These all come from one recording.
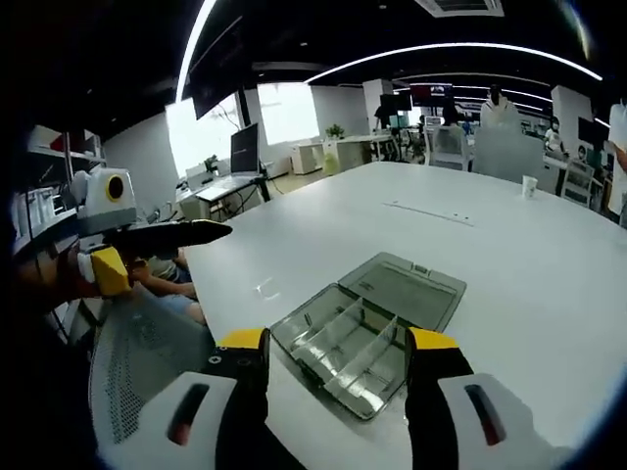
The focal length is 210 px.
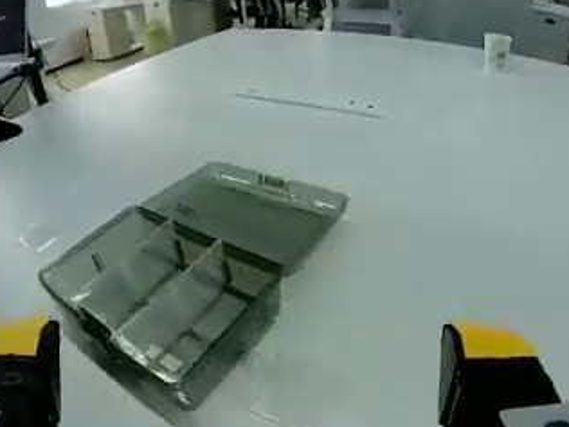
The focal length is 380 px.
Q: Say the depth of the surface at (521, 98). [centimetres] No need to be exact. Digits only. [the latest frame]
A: 62
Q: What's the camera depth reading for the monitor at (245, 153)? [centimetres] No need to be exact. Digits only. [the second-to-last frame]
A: 87
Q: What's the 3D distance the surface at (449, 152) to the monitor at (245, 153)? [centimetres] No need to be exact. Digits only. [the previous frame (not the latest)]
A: 193
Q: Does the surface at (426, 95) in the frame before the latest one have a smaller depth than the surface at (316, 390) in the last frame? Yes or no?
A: no
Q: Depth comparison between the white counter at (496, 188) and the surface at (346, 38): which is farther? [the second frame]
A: surface at (346, 38)
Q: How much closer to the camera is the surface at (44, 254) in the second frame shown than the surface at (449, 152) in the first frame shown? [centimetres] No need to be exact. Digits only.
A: 142
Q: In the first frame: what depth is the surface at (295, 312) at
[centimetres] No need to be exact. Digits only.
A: 25
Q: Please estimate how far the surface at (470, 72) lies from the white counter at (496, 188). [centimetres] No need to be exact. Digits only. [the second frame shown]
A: 47
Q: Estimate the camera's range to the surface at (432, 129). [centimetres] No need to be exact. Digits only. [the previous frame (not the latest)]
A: 182
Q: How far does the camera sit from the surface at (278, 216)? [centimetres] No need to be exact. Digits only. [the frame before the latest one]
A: 68
